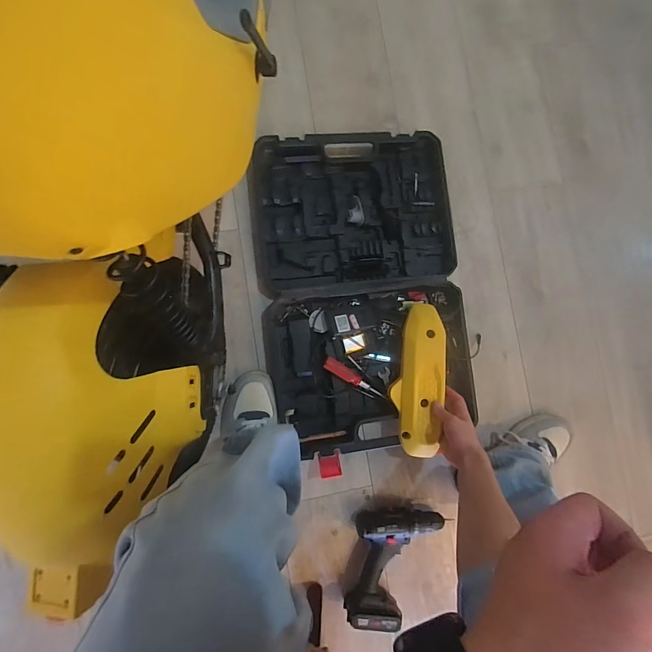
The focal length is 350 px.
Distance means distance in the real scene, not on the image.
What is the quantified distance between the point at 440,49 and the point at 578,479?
1036mm

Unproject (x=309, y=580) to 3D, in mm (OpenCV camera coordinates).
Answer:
(-34, 519, 715)

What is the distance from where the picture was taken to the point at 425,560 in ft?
2.380

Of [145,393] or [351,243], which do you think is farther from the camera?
[351,243]

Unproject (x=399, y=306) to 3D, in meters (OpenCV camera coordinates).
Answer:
(0.162, -0.042, 0.767)

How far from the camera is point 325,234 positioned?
752mm

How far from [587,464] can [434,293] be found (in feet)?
1.790

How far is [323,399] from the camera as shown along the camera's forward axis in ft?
2.362

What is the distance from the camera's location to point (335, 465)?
67.2cm

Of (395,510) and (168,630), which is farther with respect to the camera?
(395,510)

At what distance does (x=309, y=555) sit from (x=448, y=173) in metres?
0.881

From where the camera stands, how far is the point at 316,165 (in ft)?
2.440

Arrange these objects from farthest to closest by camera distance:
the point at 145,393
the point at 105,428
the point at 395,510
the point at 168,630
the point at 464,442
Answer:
1. the point at 395,510
2. the point at 464,442
3. the point at 145,393
4. the point at 105,428
5. the point at 168,630

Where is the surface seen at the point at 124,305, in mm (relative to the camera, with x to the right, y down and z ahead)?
(-239, -24, 416)

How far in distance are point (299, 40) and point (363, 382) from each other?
76.5cm

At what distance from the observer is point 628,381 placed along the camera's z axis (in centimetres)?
81.3

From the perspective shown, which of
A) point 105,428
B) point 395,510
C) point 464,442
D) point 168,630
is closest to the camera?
point 168,630

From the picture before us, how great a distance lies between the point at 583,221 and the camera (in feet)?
2.724

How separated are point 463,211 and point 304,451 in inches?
24.92

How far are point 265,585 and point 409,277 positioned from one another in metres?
0.636

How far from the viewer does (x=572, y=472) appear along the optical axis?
809 millimetres

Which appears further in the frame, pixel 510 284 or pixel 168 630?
pixel 510 284

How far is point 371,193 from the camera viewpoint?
76.7 cm
